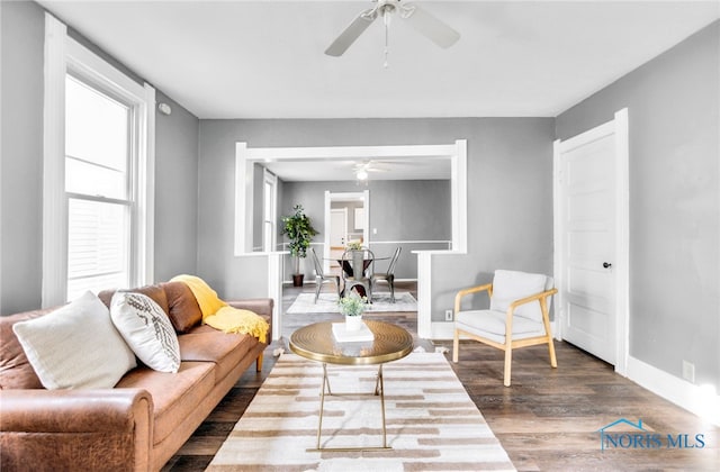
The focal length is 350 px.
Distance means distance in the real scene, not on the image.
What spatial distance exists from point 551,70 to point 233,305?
3355mm

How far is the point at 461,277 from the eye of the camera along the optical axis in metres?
4.09

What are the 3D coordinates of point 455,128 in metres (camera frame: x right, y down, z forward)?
(1.10, -1.24, 4.10)

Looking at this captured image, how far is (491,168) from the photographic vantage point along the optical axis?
4098 millimetres

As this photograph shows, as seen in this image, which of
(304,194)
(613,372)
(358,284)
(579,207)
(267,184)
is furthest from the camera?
(304,194)

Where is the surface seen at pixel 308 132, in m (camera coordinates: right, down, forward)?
(-0.59, -1.21, 4.12)

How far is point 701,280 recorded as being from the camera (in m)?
2.36

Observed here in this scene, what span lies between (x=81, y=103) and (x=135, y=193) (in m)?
0.81

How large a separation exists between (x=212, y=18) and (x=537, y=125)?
138 inches

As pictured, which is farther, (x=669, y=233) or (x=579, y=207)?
(x=579, y=207)

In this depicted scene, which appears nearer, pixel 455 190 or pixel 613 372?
pixel 613 372

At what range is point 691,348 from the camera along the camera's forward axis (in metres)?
2.43

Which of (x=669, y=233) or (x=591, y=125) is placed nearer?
(x=669, y=233)

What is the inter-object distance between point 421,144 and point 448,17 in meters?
1.93

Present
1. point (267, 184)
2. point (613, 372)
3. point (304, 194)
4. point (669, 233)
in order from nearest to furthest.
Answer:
1. point (669, 233)
2. point (613, 372)
3. point (267, 184)
4. point (304, 194)

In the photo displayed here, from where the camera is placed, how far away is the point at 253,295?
4137 mm

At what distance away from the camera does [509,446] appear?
1.99 metres

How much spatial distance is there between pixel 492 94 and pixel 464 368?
8.46 ft

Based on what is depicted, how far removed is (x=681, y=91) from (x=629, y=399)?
7.33 feet

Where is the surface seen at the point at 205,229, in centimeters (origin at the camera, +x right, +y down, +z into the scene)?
(-180, -7, 412)

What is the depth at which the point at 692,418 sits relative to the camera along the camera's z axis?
2.31 meters

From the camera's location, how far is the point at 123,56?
2707mm

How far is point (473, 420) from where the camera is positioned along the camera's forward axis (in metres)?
2.22
